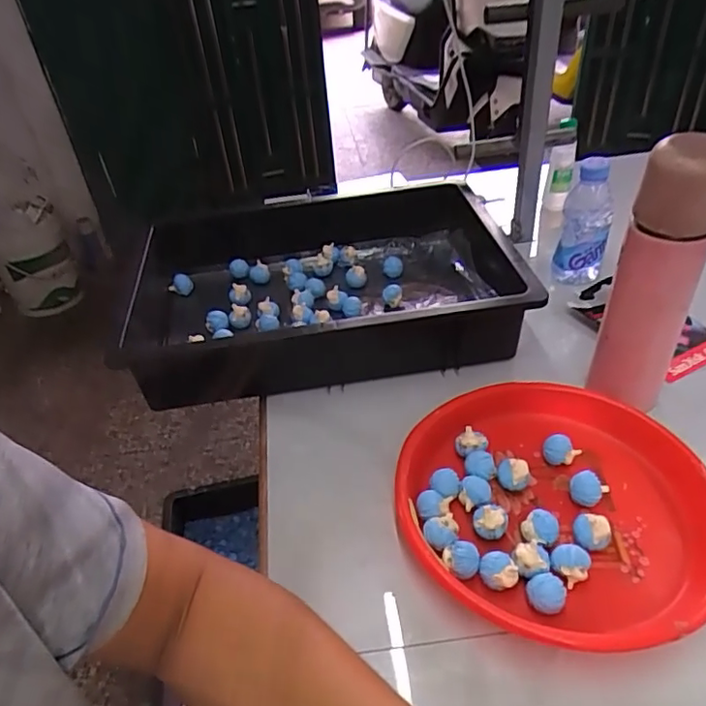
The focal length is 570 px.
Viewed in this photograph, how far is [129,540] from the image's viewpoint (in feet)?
1.135

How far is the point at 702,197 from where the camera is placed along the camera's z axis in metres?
0.429

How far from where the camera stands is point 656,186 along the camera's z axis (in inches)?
17.14

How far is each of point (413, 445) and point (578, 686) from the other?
0.214 meters

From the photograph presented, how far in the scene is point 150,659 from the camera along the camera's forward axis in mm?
366

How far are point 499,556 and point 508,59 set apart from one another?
2.208 meters

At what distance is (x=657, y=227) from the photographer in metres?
0.452

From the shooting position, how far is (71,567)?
1.003 feet

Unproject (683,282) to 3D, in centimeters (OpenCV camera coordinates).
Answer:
(27.3, -5.8, 48.0)

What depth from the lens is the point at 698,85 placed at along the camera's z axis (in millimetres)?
2139

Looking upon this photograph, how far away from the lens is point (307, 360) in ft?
1.922

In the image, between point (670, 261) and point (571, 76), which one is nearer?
point (670, 261)

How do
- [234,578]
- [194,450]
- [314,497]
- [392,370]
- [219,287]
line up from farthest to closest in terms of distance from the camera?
[194,450] > [219,287] > [392,370] > [314,497] > [234,578]

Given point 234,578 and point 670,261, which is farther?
point 670,261

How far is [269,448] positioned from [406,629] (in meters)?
0.223

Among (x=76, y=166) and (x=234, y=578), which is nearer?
(x=234, y=578)

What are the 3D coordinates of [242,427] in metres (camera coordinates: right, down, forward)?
(-0.311, 0.211, 1.586)

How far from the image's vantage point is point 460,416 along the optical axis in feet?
1.809

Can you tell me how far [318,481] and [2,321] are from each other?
1.900m

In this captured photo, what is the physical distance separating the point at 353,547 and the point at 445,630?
0.321 feet

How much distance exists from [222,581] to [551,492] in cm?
29.3

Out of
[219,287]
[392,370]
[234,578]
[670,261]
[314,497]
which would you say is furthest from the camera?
[219,287]

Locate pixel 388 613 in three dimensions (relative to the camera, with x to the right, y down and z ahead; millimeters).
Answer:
(27, 199, 430)
